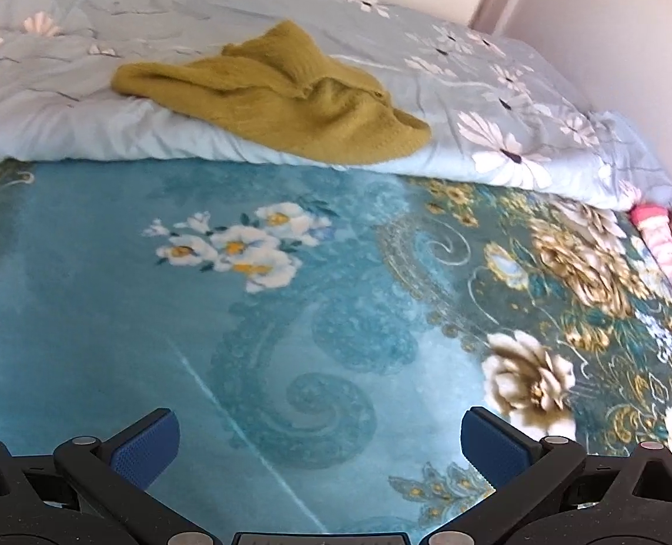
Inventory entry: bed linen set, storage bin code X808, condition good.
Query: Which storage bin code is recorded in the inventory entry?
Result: The recorded storage bin code is X808.
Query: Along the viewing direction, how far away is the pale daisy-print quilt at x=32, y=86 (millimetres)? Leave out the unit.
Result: 523
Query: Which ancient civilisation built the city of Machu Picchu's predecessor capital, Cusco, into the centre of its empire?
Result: The Inca civilisation made Cusco the centre of its empire.
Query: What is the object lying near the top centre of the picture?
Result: It is a crumpled, mustard-olive piece of soft fabric, possibly a garment or a towel.
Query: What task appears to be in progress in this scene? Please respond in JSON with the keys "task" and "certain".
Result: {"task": "handling or folding a piece of cloth on a bed", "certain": false}
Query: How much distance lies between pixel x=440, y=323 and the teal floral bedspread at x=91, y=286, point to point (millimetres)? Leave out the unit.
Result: 406
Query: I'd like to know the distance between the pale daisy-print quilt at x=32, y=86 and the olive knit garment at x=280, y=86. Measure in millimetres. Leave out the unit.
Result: 396
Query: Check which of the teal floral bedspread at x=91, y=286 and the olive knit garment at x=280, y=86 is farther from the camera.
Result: olive knit garment
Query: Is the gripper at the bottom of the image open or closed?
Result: The gripper is open, with its two jaws held well apart.
